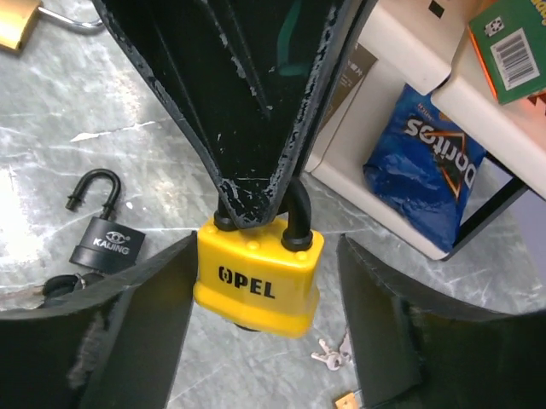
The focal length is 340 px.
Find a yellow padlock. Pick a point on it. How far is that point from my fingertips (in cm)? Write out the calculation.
Where the fingertips would meet: pixel (267, 244), depth ~ 14.9 cm
Yellow padlock: pixel (257, 279), depth ~ 11.5 cm
Ahead = object depth - fingertip depth = 11.5 - 14.9 = -3.4 cm
Right of the fingertips ~ -0.2 cm
Down from the fingertips ~ 0.8 cm
Straight-line distance = sqrt(ahead**2 + right**2 + down**2) = sqrt((-3.4)**2 + (-0.2)**2 + 0.8**2) = 3.5 cm
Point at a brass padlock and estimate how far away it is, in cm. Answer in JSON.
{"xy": [20, 14], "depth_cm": 34.1}
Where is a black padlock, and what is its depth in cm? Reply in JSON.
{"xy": [108, 247], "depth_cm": 31.8}
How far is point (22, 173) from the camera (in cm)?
32.8
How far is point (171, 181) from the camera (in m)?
0.379
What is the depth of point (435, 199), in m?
0.442
